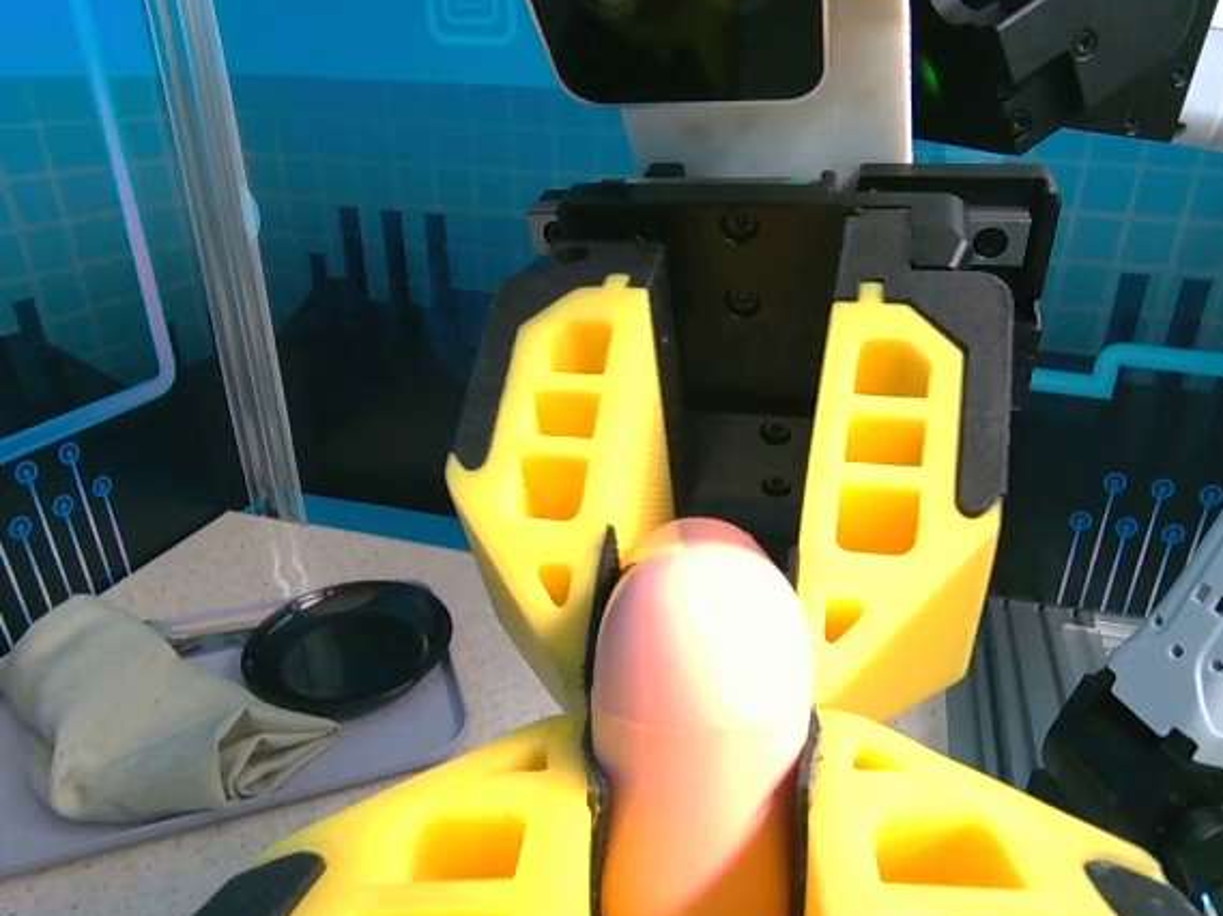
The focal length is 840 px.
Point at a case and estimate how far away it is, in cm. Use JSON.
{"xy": [697, 740], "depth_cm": 7.1}
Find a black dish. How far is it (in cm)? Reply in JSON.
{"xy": [347, 646], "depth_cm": 63.6}
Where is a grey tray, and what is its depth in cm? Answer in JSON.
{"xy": [411, 727], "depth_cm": 57.6}
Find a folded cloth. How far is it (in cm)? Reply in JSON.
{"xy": [130, 710], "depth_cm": 54.2}
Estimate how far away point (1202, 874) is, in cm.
38.2
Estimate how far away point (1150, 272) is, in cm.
61.2
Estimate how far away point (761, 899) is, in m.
0.061
